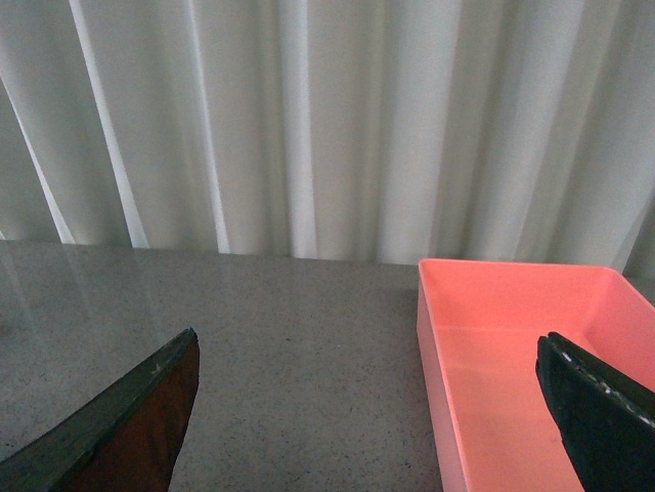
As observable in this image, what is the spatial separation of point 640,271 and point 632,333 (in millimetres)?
301

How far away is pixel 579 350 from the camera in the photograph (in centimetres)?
8.9

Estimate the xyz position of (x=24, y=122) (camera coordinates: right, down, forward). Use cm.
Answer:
(-48.4, -20.5, 64.3)

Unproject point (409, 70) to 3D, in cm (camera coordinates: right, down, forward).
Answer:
(11.3, -24.9, 55.9)

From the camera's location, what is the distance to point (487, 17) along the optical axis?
53.3cm

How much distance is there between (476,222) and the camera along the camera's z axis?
2.260 feet

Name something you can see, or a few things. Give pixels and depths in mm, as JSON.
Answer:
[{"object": "salmon-pink bin", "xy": [512, 339], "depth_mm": 528}]

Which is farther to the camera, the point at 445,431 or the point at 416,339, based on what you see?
the point at 416,339

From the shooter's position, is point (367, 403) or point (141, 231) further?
point (141, 231)

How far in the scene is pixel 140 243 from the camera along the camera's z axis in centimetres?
75.2

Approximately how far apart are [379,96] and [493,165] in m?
0.207

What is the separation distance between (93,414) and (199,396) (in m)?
0.421

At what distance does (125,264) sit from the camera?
705 millimetres

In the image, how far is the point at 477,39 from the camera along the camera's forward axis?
0.547 meters

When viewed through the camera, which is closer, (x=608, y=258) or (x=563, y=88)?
(x=563, y=88)

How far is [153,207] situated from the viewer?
718mm

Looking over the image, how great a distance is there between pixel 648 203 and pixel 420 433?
0.496m

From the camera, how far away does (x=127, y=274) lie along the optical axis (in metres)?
0.679
